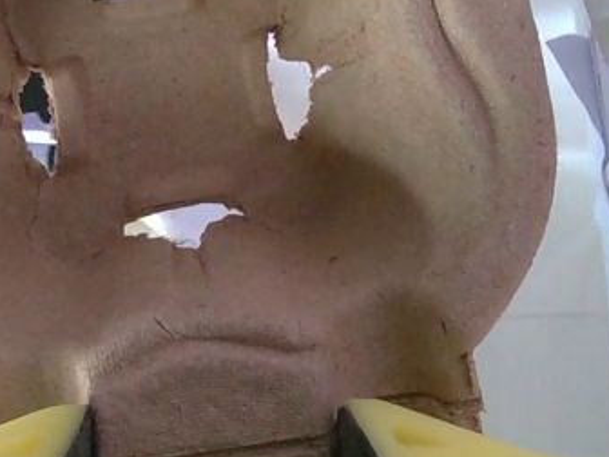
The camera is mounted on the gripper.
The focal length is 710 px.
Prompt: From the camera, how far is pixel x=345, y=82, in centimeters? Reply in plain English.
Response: The distance between the lens and pixel x=345, y=82 is 10.4 centimeters.

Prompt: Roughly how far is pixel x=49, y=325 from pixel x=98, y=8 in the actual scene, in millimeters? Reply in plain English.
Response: The real-world distance between pixel x=49, y=325 and pixel x=98, y=8 is approximately 50 millimeters.

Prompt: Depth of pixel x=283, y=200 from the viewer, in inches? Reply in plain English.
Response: From the lens, pixel x=283, y=200 is about 4.5 inches away.

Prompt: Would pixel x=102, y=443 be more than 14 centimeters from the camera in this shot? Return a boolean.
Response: False

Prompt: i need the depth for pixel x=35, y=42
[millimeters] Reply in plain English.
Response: Pixel x=35, y=42 is at a depth of 105 millimeters.

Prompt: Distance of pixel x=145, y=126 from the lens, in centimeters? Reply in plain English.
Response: The range from the camera to pixel x=145, y=126 is 11.1 centimeters.

